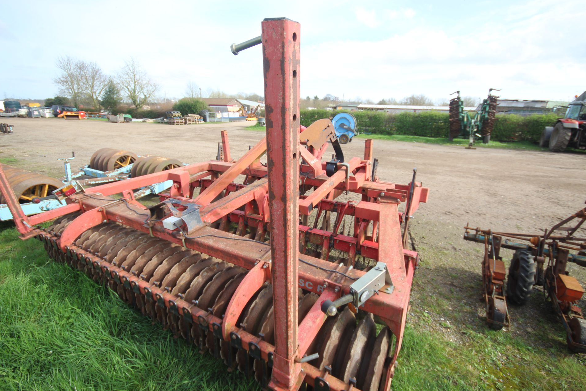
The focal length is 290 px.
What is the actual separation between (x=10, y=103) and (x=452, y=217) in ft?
178

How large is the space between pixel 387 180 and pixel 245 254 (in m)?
7.02

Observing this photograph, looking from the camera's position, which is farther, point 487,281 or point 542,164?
point 542,164

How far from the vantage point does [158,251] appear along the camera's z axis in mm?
2468

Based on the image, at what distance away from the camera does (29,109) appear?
39800 millimetres

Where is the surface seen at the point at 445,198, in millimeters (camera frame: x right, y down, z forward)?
(3585, 72, 6796)

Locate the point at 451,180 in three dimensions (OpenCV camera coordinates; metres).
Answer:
(4.71, -0.46, 8.60)

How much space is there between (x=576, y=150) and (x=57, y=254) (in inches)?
810

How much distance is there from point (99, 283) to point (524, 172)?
12.2m

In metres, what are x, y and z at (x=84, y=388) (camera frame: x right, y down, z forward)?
(-1.40, 1.30, 1.96)

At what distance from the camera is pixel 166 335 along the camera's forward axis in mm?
2392

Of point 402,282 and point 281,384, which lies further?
point 402,282

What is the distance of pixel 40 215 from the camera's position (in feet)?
9.33

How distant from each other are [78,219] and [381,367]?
2799 millimetres

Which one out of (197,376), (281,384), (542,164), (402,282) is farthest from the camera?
(542,164)

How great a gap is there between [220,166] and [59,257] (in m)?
2.14

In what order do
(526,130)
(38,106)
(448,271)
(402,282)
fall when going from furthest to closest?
(38,106), (526,130), (448,271), (402,282)

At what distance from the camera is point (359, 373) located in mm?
1597

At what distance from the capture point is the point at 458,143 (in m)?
17.8

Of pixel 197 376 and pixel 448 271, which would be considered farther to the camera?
pixel 448 271

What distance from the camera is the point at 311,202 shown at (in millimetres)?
2720

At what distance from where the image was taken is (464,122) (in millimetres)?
17379

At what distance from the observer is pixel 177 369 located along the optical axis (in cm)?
212
